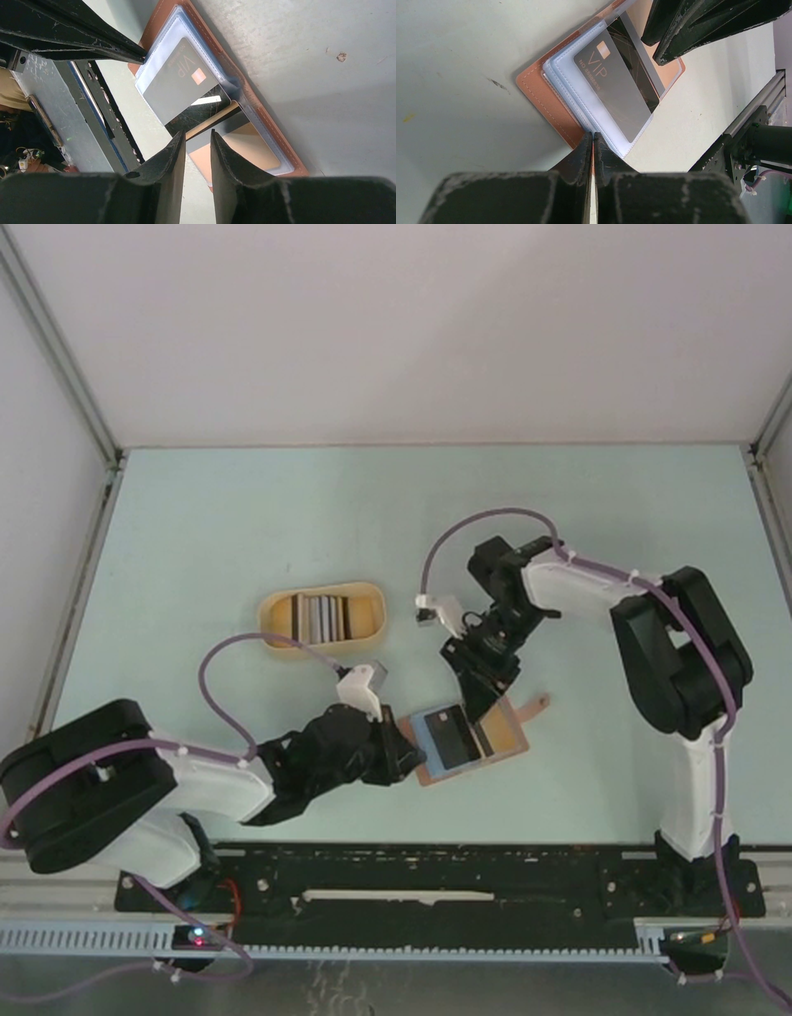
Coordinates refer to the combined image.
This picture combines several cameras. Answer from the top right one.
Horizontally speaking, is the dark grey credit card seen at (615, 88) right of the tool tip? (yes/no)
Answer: Yes
